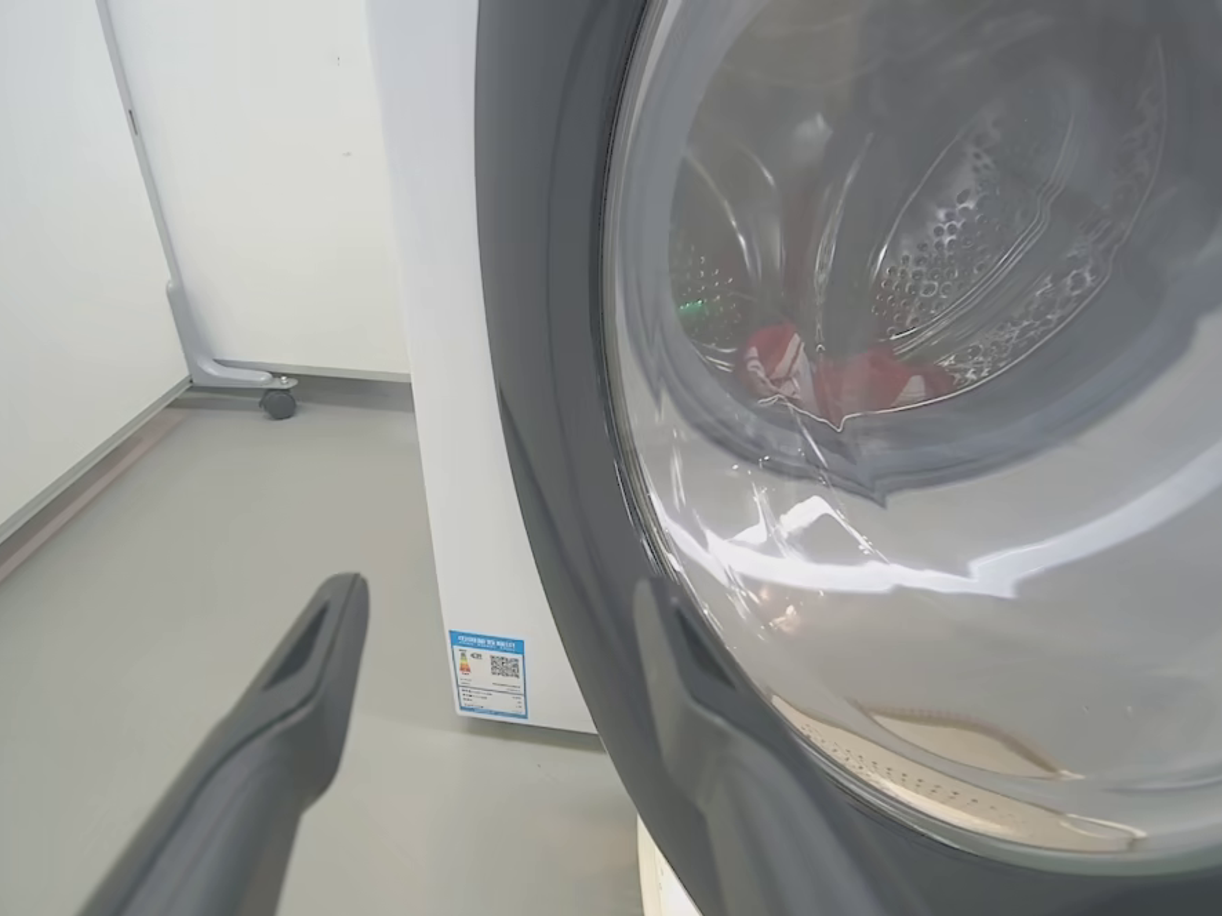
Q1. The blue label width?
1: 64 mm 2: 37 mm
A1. 1

